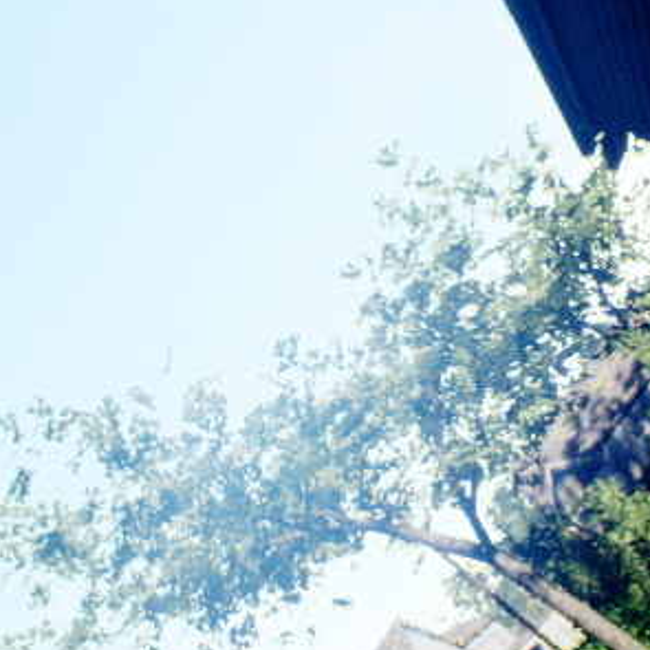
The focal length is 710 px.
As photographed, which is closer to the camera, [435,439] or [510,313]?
[510,313]

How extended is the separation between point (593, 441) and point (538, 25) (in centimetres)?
4507

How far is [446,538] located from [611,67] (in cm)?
1071

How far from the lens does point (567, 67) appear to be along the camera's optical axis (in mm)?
10193

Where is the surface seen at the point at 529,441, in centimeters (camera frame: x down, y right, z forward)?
(247, 418, 1522)

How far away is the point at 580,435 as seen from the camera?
5128cm

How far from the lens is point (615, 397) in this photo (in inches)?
1973

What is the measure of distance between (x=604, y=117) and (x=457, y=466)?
747cm

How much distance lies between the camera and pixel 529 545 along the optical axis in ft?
77.1

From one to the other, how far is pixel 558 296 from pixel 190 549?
1140 cm

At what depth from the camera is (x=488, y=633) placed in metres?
63.5

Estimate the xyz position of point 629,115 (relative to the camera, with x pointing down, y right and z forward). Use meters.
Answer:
(-3.06, 4.41, 11.11)

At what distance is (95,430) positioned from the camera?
12086 mm

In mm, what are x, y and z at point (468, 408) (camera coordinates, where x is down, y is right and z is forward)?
(2145, 3490, 18150)

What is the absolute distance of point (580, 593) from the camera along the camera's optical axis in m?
22.4

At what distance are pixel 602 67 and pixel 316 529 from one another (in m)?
11.1

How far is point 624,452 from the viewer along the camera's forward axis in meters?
48.6

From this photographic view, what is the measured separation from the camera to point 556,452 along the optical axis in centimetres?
5264
